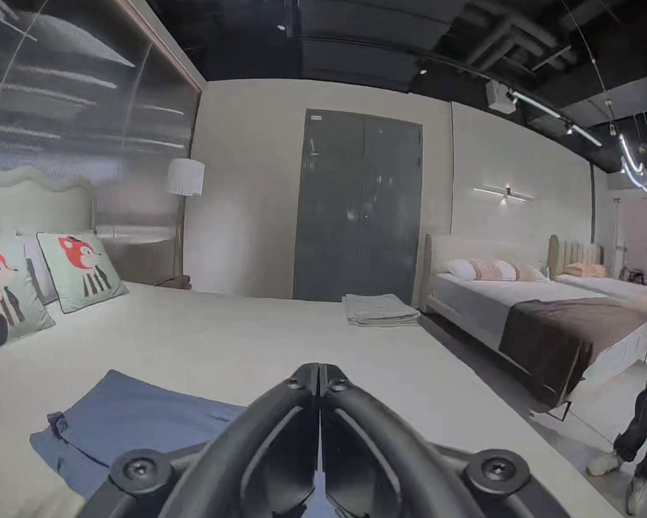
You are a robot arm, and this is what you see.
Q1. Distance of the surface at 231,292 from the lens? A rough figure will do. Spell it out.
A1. two hundred eighty-six centimetres

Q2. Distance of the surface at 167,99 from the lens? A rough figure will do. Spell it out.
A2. one hundred ninety-six centimetres

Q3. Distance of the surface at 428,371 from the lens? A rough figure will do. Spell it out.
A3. sixty-three centimetres

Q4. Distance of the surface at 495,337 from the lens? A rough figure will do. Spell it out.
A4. one hundred fifty-one centimetres

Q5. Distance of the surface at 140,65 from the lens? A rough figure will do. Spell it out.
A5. one hundred thirty-seven centimetres

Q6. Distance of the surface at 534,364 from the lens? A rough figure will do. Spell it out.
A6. one hundred eight centimetres

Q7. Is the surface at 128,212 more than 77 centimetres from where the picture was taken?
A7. yes

